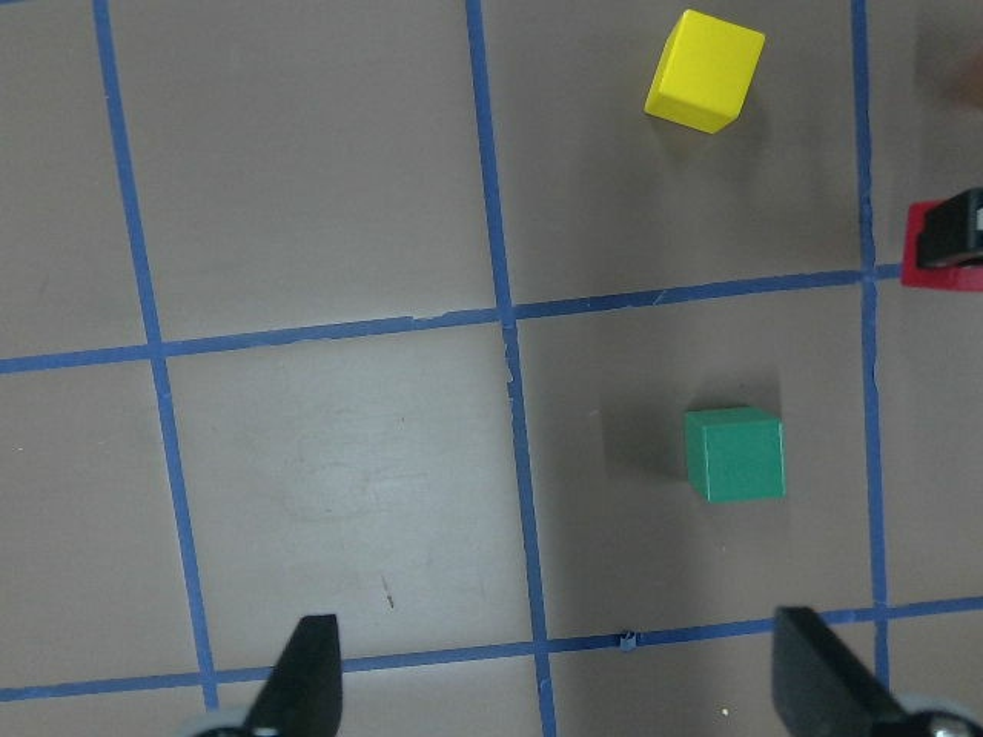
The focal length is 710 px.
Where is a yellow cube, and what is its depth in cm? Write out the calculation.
Pixel: (708, 62)
Edge pixels: (660, 58), (749, 87)
Span in the image = sqrt((749 - 660)^2 + (87 - 58)^2) = 94 px
Real span: about 5.4 cm
Depth = focal length * real span / span in the image = 710 * 5.4 / 94 = 40.8 cm
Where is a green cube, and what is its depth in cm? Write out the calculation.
Pixel: (734, 456)
Edge pixels: (686, 458), (781, 450)
Span in the image = sqrt((781 - 686)^2 + (458 - 450)^2) = 95 px
Real span: about 6.0 cm
Depth = focal length * real span / span in the image = 710 * 6.0 / 95 = 44.8 cm
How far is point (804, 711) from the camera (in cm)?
13.0
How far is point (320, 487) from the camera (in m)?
0.494
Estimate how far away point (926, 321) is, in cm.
47.4
